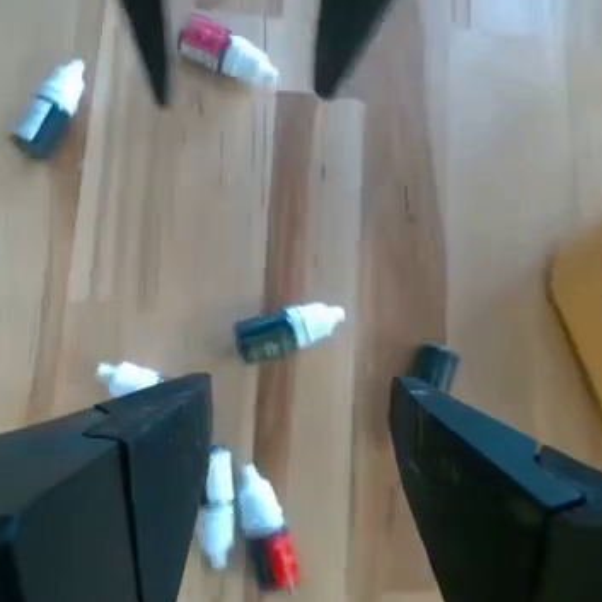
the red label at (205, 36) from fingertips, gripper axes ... left 3 centimetres, up 8 centimetres and forward 19 centimetres
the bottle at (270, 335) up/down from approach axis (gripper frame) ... down 4 centimetres
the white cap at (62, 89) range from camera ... 24 centimetres
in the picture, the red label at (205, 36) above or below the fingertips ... above
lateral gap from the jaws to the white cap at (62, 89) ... left 10 centimetres
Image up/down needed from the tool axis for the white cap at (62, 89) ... up
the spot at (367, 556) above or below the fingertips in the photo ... below
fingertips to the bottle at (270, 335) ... 13 centimetres
